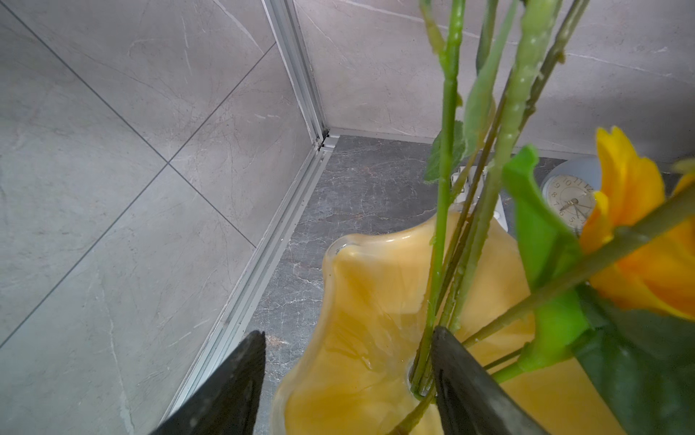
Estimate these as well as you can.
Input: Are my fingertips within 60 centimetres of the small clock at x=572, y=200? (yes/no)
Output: Yes.
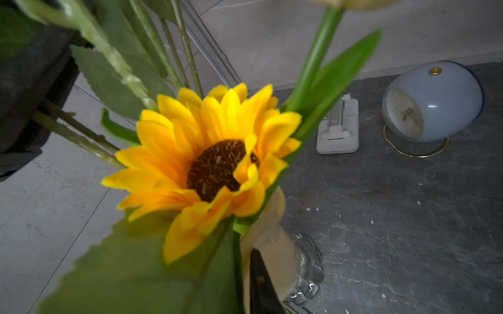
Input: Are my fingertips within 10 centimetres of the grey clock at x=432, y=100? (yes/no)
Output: No.
